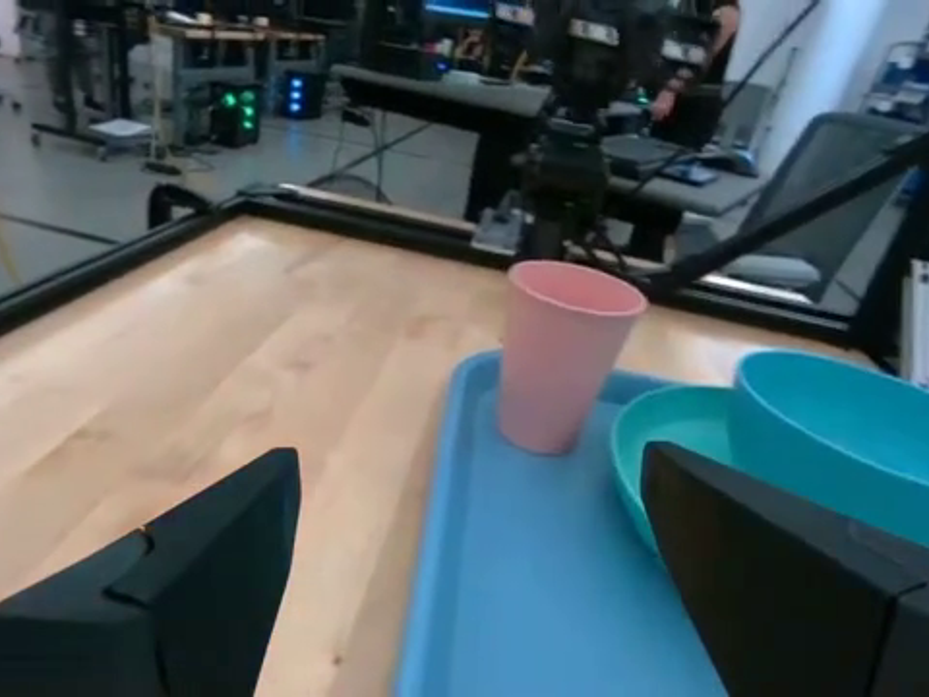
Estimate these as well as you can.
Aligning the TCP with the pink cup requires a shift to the right.
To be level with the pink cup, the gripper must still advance 25.8 cm.
